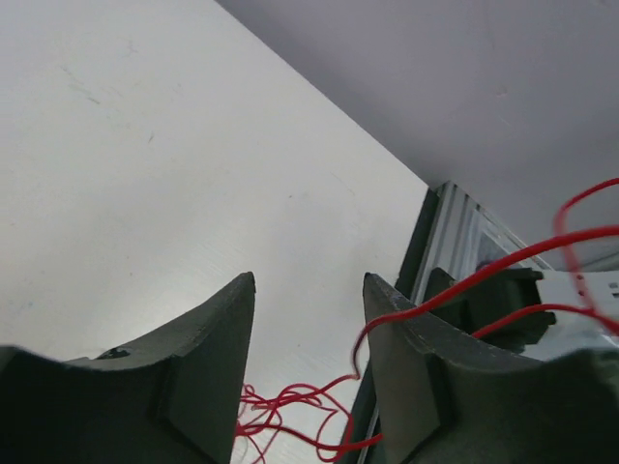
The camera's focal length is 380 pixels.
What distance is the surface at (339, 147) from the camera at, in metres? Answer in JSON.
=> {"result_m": 0.58}
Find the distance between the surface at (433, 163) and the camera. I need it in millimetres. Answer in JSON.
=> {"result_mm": 683}
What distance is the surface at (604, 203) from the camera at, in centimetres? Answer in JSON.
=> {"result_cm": 61}
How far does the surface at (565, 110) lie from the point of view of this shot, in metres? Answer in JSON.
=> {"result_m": 0.54}
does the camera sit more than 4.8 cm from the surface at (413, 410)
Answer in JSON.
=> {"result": true}
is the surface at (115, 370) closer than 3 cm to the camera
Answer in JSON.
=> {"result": false}
